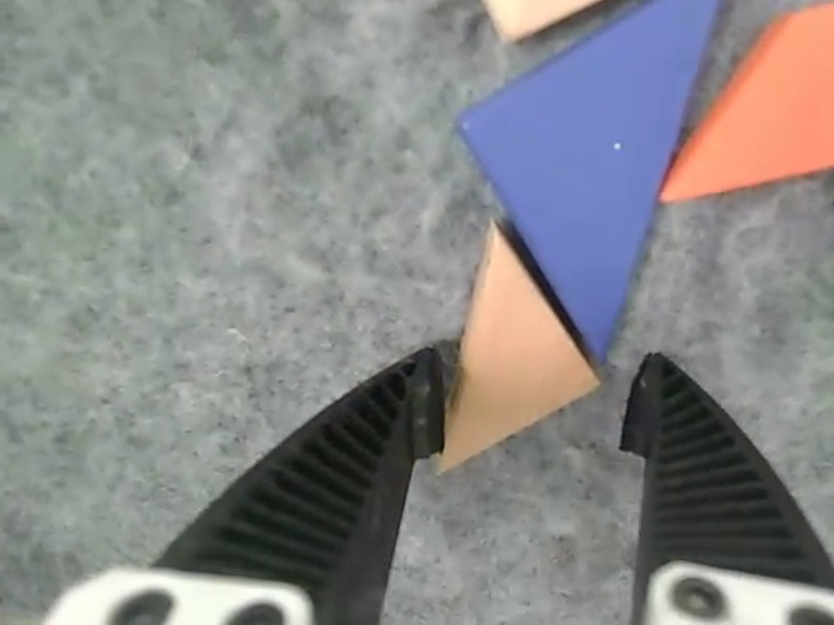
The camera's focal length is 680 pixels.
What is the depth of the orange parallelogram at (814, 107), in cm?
10.8
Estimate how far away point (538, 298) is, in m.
0.112
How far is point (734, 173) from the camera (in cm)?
10.9
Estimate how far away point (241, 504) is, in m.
0.085
